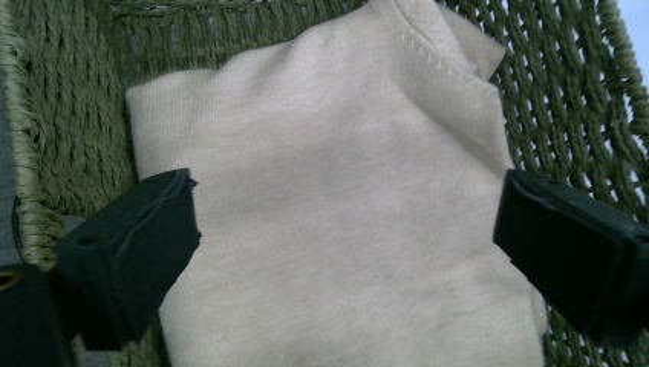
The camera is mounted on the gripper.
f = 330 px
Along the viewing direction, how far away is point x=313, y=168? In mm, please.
190 mm
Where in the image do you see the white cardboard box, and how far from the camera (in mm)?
I don't see any white cardboard box in this image.
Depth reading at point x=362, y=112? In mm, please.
201 mm
